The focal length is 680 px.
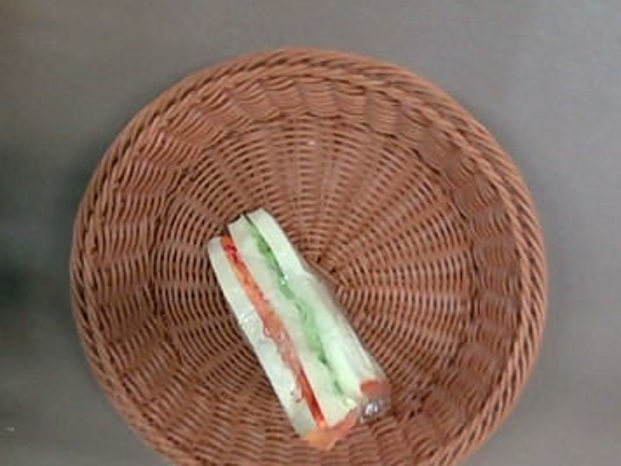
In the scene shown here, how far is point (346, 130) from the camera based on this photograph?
43.5 cm

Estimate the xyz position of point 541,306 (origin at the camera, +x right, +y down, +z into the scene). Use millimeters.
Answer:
(140, 44, 399)

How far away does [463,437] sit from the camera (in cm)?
42.0

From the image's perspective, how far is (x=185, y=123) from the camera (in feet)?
1.354

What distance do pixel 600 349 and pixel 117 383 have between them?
1.080 feet

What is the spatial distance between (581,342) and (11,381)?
16.34 inches

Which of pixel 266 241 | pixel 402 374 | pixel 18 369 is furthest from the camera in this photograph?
pixel 18 369

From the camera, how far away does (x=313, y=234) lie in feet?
1.457

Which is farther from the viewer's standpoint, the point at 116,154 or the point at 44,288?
the point at 44,288

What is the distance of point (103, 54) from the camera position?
17.83 inches

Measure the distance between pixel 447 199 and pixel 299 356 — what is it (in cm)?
14.6

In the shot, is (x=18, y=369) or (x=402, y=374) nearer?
(x=402, y=374)

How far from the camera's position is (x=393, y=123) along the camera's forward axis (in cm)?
41.6

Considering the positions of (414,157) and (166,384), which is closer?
(414,157)

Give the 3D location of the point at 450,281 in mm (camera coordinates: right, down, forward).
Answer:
(94, 33, 445)

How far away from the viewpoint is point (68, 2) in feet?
1.473

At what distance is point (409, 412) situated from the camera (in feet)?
1.513

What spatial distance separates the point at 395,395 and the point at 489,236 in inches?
5.20

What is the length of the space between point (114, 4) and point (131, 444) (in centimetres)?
30.8

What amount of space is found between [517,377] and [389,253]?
113mm

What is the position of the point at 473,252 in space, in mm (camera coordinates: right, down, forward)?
(108, 13, 441)

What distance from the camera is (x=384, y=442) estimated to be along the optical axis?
17.96 inches

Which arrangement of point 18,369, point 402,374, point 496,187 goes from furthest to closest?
point 18,369
point 402,374
point 496,187
